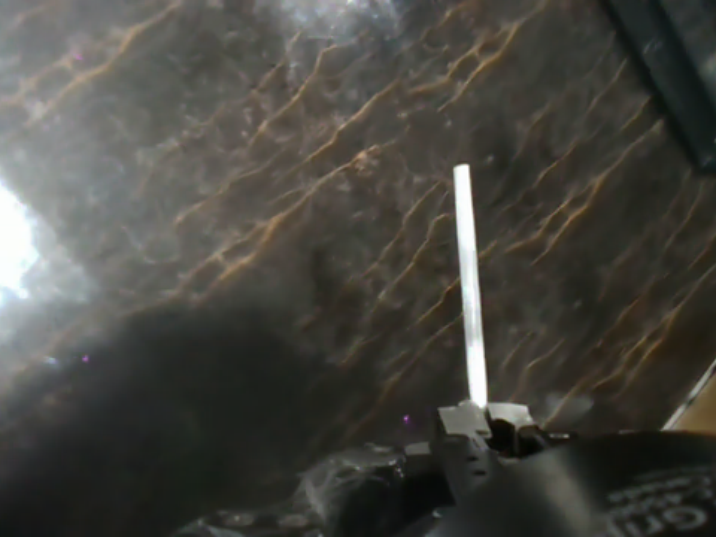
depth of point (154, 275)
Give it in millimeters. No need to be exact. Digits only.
429
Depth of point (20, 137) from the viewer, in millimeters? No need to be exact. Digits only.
398
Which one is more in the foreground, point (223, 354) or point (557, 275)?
point (223, 354)
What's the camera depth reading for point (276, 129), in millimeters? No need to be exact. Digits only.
464
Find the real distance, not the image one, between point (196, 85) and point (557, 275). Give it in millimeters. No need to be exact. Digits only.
325
